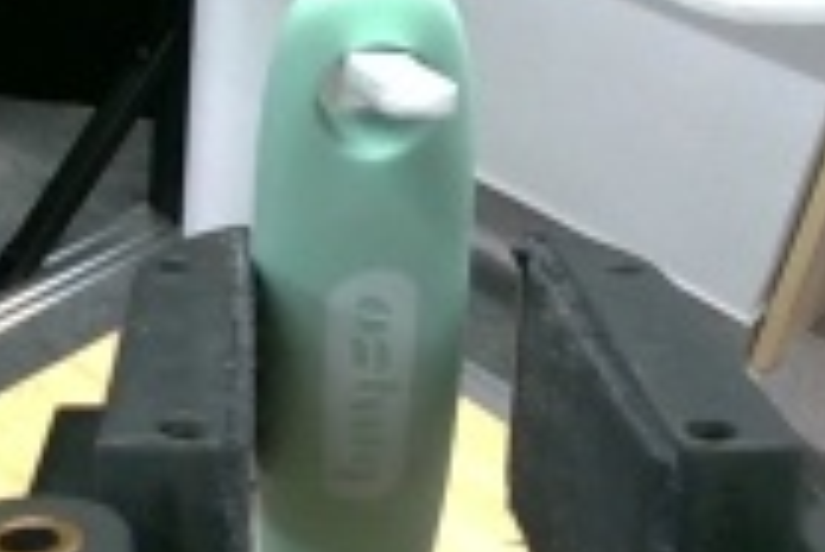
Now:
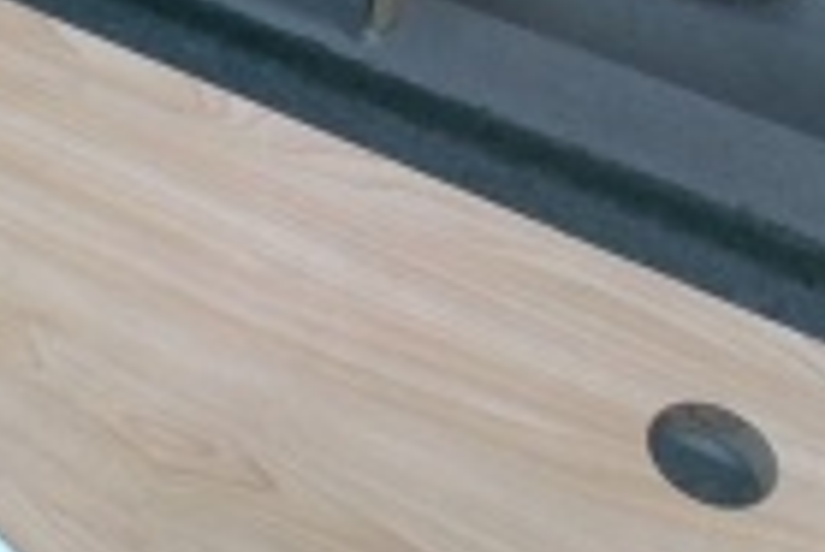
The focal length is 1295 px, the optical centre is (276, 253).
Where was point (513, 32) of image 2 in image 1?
out of view
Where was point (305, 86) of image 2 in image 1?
hidden
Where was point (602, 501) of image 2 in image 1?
out of view
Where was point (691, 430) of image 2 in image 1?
out of view
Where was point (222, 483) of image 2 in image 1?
out of view
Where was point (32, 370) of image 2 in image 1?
out of view
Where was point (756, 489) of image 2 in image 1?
out of view
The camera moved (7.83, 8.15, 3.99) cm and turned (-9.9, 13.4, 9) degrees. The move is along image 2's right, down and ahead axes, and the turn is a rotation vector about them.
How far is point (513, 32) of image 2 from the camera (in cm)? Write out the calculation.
In image 1: out of view, so can't triangulate
Depth ≈ 173.7 cm
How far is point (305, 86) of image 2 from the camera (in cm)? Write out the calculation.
In image 1: hidden, so can't triangulate
Depth ≈ 161.1 cm
